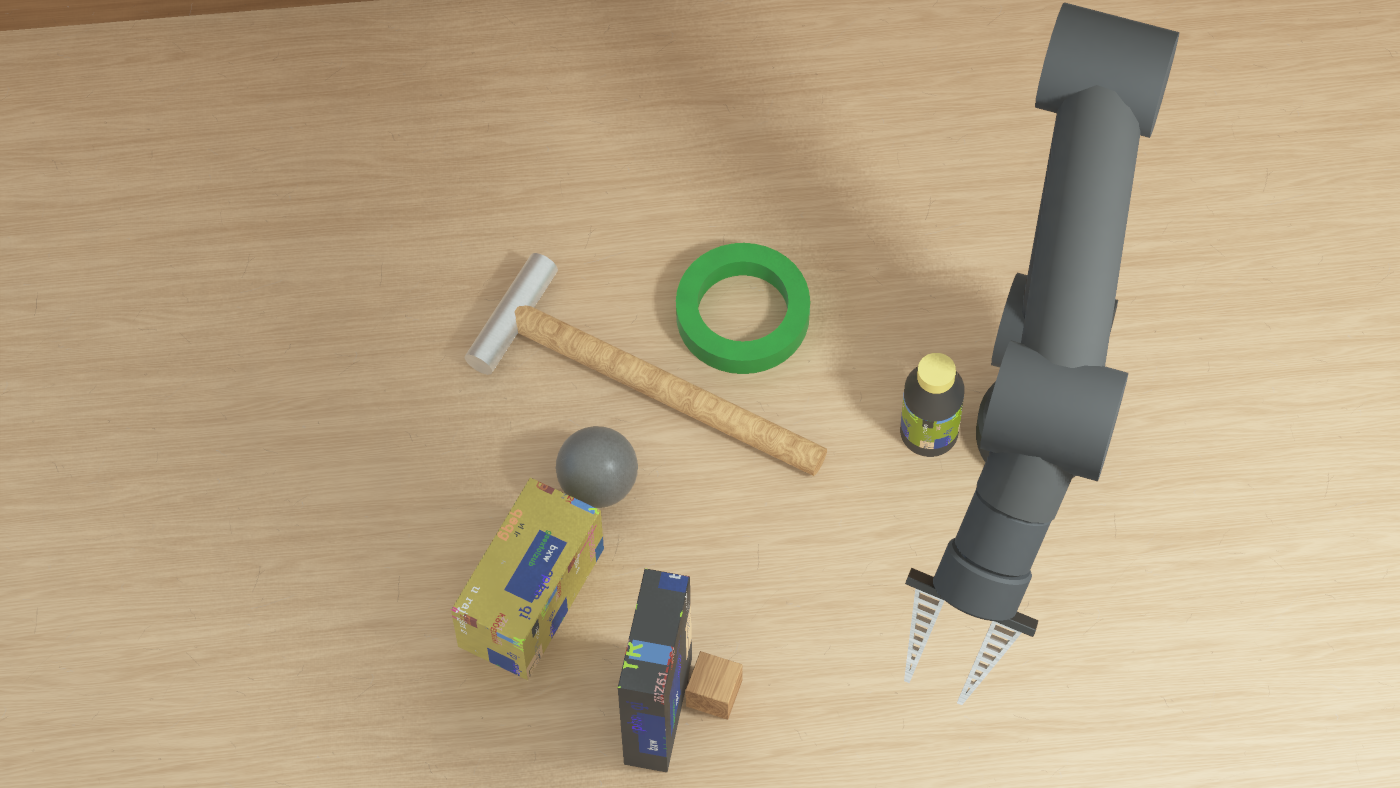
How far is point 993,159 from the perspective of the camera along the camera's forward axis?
9.193 feet

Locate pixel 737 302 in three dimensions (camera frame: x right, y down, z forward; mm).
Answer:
(32, -77, 2740)

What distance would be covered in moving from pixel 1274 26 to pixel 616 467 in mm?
735

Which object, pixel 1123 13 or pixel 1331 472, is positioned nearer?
pixel 1331 472

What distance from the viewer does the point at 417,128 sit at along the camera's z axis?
9.255 ft

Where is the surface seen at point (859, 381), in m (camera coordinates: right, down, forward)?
(0.133, -0.010, 2.705)

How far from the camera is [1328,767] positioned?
254.7 cm

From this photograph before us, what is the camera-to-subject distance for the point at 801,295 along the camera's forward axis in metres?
2.715

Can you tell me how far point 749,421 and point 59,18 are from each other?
0.728m

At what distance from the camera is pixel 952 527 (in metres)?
2.644

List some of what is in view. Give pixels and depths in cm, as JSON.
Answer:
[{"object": "block", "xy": [714, 685], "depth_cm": 254.5}, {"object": "box", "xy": [655, 670], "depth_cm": 241.3}]

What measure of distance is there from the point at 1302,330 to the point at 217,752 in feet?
3.152

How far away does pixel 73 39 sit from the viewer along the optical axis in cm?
286.6

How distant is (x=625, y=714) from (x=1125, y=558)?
0.451m

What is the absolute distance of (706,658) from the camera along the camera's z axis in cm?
255.5

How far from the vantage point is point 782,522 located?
2647 mm

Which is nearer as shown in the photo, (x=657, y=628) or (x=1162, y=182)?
(x=657, y=628)

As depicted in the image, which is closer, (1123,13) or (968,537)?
(968,537)
